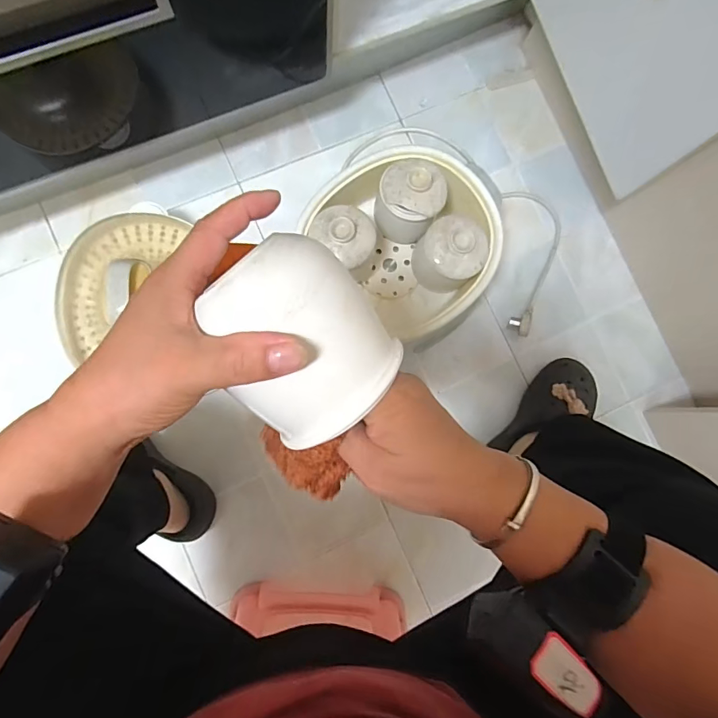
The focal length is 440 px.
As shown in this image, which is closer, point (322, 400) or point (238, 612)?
point (322, 400)

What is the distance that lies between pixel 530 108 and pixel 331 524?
31.36 inches

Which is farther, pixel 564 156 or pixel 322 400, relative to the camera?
pixel 564 156

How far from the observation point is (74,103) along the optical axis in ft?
2.13

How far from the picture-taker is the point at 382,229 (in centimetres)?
67.3

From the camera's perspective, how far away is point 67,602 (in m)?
0.35

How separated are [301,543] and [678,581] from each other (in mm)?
554

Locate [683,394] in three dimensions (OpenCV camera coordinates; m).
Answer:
(0.576, 0.063, 0.783)

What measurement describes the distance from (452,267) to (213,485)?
0.49 metres

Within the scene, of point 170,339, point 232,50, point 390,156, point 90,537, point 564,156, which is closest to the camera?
point 170,339

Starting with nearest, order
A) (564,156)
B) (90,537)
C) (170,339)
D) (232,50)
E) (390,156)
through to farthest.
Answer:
(170,339), (90,537), (390,156), (232,50), (564,156)

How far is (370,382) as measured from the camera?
213 millimetres

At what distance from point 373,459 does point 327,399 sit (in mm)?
47

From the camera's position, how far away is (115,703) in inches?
14.31

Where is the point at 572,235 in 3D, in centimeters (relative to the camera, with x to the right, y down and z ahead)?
(37.3, -21.7, 77.1)

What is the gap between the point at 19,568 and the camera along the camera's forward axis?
0.16m

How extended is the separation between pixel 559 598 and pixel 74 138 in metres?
0.82

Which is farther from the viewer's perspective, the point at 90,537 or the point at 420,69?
the point at 420,69

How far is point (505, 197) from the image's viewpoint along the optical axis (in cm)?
76.8

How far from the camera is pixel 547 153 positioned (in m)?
0.78

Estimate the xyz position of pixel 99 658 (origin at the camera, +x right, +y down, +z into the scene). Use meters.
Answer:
(-0.214, 0.247, 0.364)

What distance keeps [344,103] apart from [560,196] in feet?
1.34

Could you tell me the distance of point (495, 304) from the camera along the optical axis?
74.9 cm
